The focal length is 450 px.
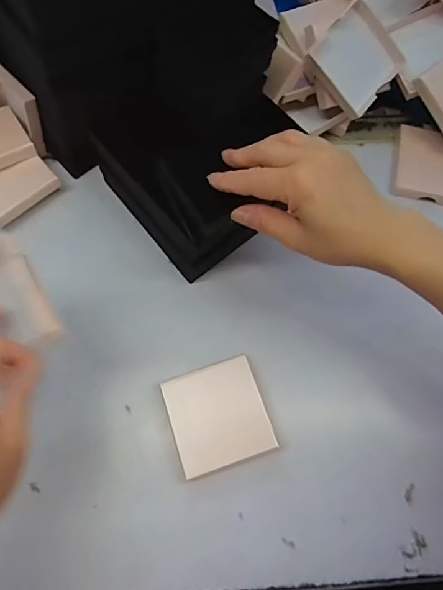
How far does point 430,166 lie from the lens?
453 millimetres

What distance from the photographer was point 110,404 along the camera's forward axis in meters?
0.39

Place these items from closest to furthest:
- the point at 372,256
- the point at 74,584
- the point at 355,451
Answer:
the point at 372,256 → the point at 74,584 → the point at 355,451

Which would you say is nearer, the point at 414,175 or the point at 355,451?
the point at 355,451

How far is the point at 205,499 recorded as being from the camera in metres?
0.38

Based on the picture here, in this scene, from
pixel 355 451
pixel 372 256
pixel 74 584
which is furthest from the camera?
pixel 355 451

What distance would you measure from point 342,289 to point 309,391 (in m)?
0.10

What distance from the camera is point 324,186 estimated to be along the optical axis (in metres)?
0.27

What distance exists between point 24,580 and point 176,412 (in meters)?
0.16

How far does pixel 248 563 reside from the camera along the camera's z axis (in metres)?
0.37

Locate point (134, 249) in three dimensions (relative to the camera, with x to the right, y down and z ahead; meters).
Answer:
(-0.084, -0.045, 0.431)

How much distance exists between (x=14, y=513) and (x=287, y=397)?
235mm

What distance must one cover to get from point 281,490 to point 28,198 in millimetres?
340

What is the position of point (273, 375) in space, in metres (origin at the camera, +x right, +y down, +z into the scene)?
(0.046, 0.070, 0.411)

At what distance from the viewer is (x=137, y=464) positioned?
0.39 m

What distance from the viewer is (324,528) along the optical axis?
37.6 cm

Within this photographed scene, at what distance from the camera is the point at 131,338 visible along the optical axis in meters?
0.41

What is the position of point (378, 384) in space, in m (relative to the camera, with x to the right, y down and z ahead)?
(0.141, 0.078, 0.416)

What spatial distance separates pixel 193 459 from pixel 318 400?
11.8 centimetres

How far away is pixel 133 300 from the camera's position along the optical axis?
1.371 ft

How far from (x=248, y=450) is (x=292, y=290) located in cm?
14.7

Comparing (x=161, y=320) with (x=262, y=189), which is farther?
(x=161, y=320)

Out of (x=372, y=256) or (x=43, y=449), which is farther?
(x=43, y=449)
